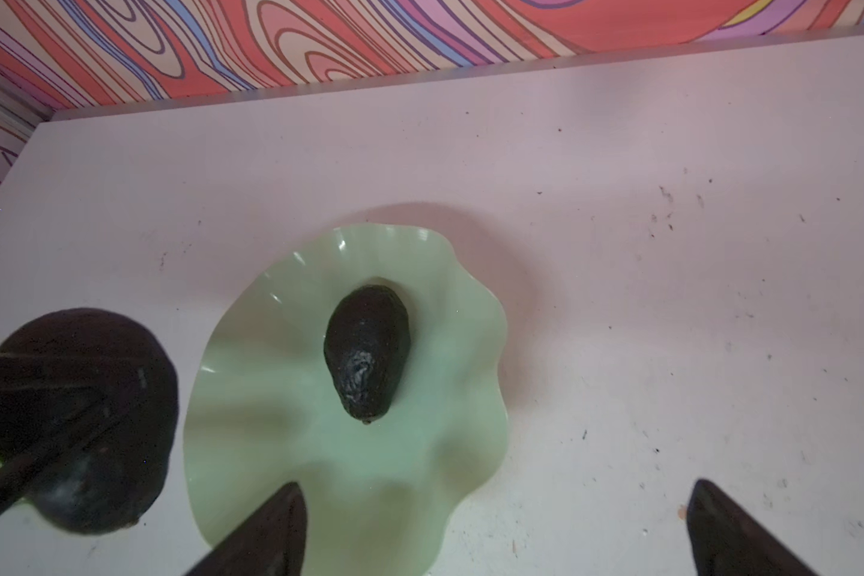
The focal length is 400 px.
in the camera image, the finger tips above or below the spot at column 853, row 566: above
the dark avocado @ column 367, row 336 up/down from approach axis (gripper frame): down by 3.0 inches
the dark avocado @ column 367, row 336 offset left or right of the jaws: left by 3.3 inches
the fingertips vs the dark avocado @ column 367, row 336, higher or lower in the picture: lower
